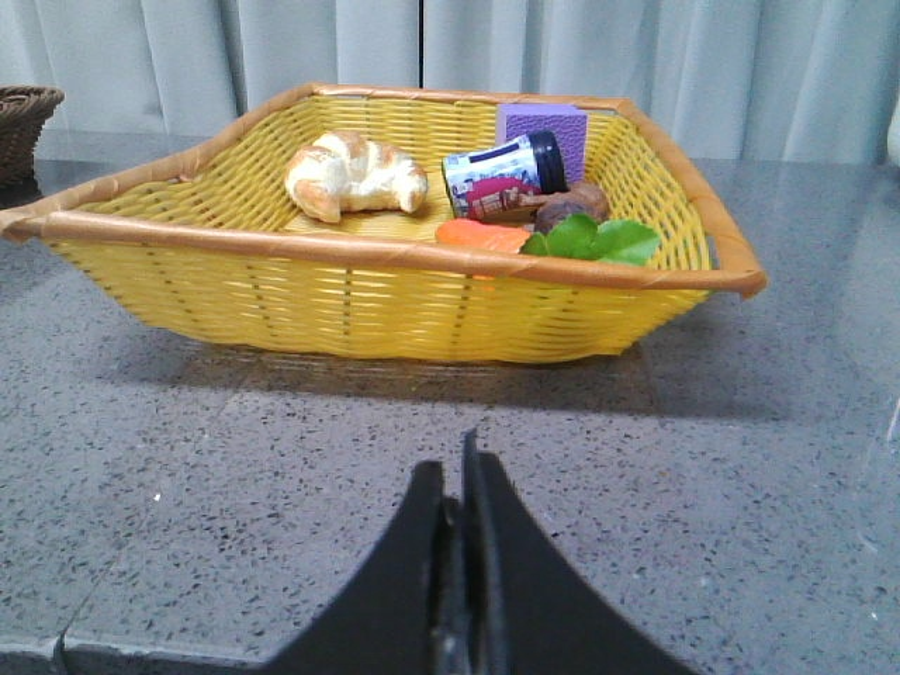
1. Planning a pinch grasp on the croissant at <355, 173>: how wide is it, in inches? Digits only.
2.3
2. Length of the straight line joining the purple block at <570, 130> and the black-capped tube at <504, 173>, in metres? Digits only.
0.078
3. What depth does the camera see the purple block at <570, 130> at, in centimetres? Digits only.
49.5
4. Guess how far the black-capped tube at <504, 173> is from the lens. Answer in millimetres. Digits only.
452
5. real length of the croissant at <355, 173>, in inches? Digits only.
3.7
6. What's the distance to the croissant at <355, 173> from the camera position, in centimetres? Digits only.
47.8
